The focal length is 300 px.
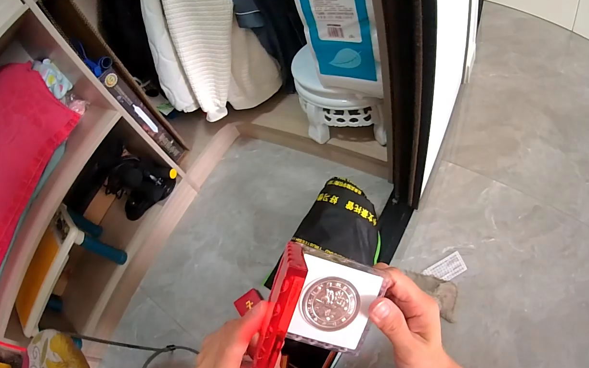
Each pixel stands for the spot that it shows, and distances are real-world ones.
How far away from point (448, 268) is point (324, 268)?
0.57m

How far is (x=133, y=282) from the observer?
0.84 m

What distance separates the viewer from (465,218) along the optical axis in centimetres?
69.9

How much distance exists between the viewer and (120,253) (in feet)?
2.63

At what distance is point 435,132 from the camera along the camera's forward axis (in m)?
0.82

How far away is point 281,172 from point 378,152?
333 mm

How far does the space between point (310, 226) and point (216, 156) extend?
1.693 feet

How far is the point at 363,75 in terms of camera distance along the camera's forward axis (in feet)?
1.84

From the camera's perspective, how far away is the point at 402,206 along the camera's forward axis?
0.76 m

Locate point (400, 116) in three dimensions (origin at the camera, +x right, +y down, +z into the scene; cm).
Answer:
(19.2, -12.7, 51.0)

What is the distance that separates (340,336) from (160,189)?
84.3 cm

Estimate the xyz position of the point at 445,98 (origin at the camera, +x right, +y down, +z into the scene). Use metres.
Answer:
(0.500, -0.302, 0.881)

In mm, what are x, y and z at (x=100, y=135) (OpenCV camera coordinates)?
(-488, -139, 630)

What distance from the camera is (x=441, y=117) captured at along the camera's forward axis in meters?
0.86

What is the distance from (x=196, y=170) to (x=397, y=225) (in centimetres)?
66.4

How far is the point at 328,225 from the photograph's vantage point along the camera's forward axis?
0.66 m

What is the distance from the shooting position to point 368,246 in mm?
653
